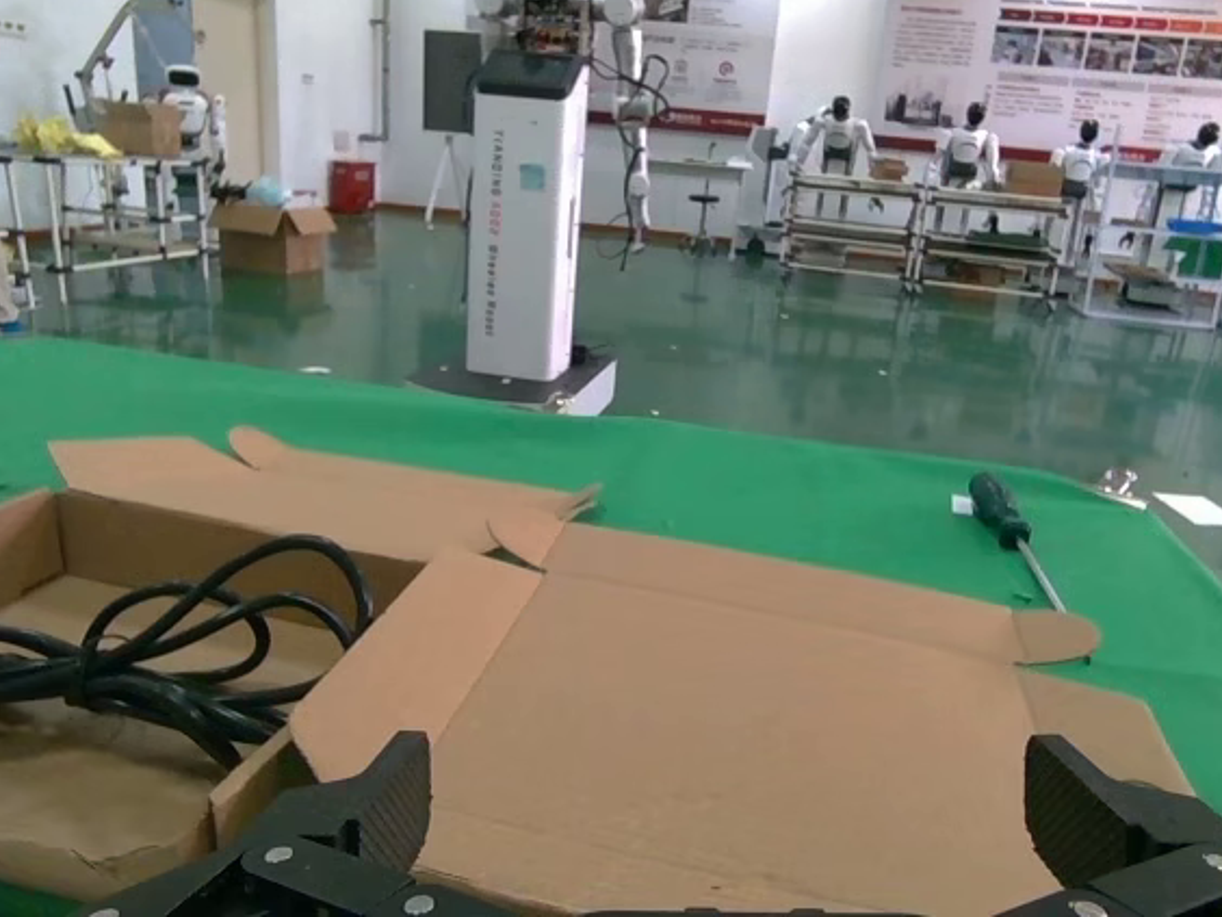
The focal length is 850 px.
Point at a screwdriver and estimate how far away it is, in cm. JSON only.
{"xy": [993, 504], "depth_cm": 65.9}
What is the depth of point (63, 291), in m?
4.325
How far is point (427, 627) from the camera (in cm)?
35.7
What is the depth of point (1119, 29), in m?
6.097
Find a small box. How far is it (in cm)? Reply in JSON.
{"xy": [1032, 178], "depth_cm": 615.9}
